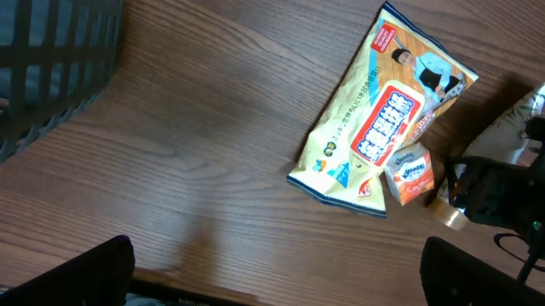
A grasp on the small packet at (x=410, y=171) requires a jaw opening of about 5.6 centimetres.
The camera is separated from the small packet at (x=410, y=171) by 34.1 centimetres.
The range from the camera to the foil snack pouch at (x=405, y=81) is 32.1 centimetres.
